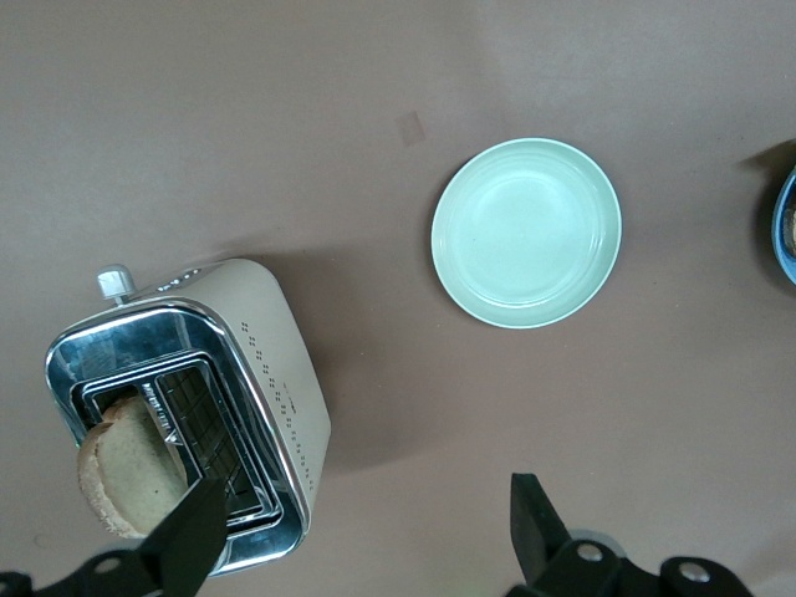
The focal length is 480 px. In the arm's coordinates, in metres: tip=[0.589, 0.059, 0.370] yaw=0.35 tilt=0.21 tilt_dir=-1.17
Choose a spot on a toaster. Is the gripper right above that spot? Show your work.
Toaster: pixel (205, 342)
Going straight down, the gripper lands at: (387, 260)
Error right in the image ≈ -0.133 m
Error up in the image ≈ -0.020 m
Image right, in the arm's axes = (cos(yaw), sin(yaw)) = (cos(0.35), sin(0.35)) = (0.939, 0.343)
Image up, in the arm's axes = (-sin(yaw), cos(yaw)) = (-0.343, 0.939)
Move = error right × image right + error up × image up = -0.133 × (0.939, 0.343) + (-0.020) × (-0.343, 0.939) = (-0.118, -0.064) m
Target = tip + move = (0.589, 0.059) + (-0.118, -0.064) = (0.471, -0.005) m
Distance to move = √((-0.118)² + (-0.064)²) = 0.134 m
Lined up (within 0.02 m)? 0.134 ≥ 0.02, so no
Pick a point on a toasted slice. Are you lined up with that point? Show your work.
Toasted slice: pixel (131, 479)
Going straight down, the gripper lands at: (387, 260)
Error right in the image ≈ -0.195 m
Error up in the image ≈ -0.119 m
Image right, in the arm's axes = (cos(yaw), sin(yaw)) = (cos(0.35), sin(0.35)) = (0.939, 0.343)
Image up, in the arm's axes = (-sin(yaw), cos(yaw)) = (-0.343, 0.939)
Move = error right × image right + error up × image up = -0.195 × (0.939, 0.343) + (-0.119) × (-0.343, 0.939) = (-0.142, -0.179) m
Target = tip + move = (0.589, 0.059) + (-0.142, -0.179) = (0.447, -0.120) m
Distance to move = √((-0.142)² + (-0.179)²) = 0.228 m
Lined up (within 0.02 m)? 0.228 ≥ 0.02, so no
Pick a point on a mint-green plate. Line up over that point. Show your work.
Mint-green plate: pixel (526, 230)
Going straight down, the gripper lands at: (387, 260)
Error right in the image ≈ 0.149 m
Error up in the image ≈ 0.030 m
Image right, in the arm's axes = (cos(yaw), sin(yaw)) = (cos(0.35), sin(0.35)) = (0.939, 0.343)
Image up, in the arm's axes = (-sin(yaw), cos(yaw)) = (-0.343, 0.939)
Move = error right × image right + error up × image up = 0.149 × (0.939, 0.343) + 0.030 × (-0.343, 0.939) = (0.130, 0.079) m
Target = tip + move = (0.589, 0.059) + (0.130, 0.079) = (0.719, 0.138) m
Distance to move = √(0.130² + 0.079²) = 0.152 m
Lined up before moving (within 0.02 m)? 0.152 ≥ 0.02, so no
